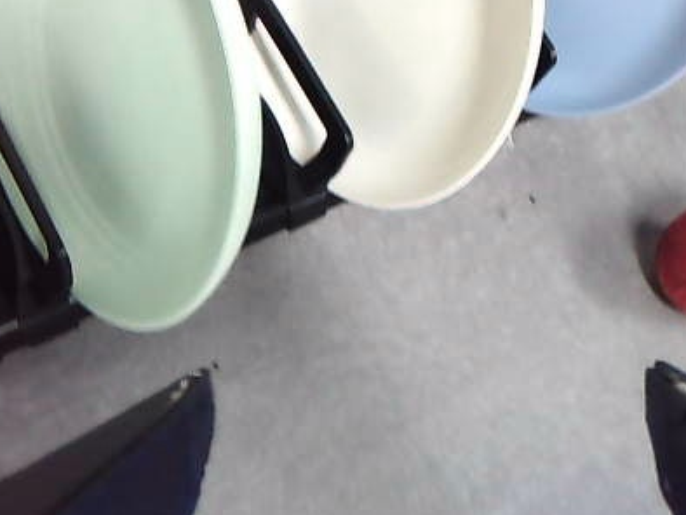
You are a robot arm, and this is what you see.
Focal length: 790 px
> Between point (382, 277) and point (423, 265), how far is it, in mm? Tell me briefly.
My estimate is 27 mm.
> Please report the distance between the lens and point (410, 166). In mm, please. Tell me briefly.
Roughly 392 mm.
> How far back from the lens is point (382, 277), in mm? Tell me briefly.
That's 442 mm.
> Tell me the distance from the viewpoint to point (383, 312). In mm, please. Tell me briefly.
That's 433 mm.
> Estimate the camera's range to point (213, 260). In mm, please. Tell me briefly.
Estimated at 305 mm.
> Say the depth of point (685, 115). In mm, please. Tell me briefly.
Depth: 537 mm.
> Estimate the distance that separates point (383, 312) and point (685, 115). In mm, please. Tell me briefly.
approx 276 mm
> Distance of point (423, 265) from the lens, in mm? Tell me briefly.
The depth is 450 mm.
